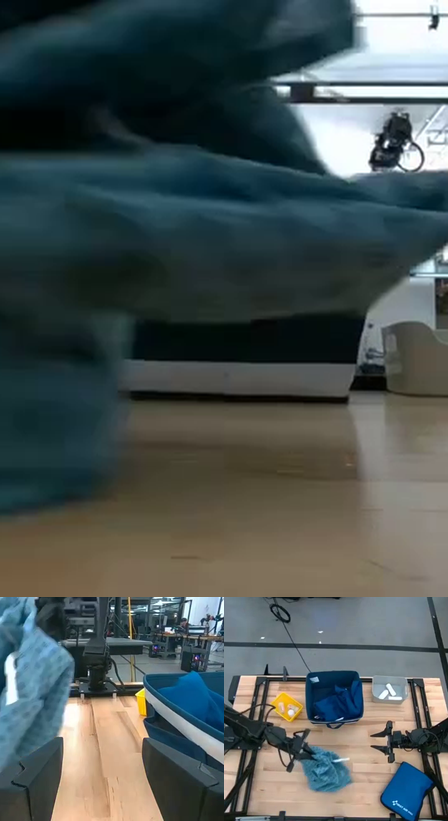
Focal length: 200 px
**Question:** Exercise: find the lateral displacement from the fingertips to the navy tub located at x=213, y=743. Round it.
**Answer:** 11 centimeters to the right

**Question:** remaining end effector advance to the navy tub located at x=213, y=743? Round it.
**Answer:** 7 centimeters

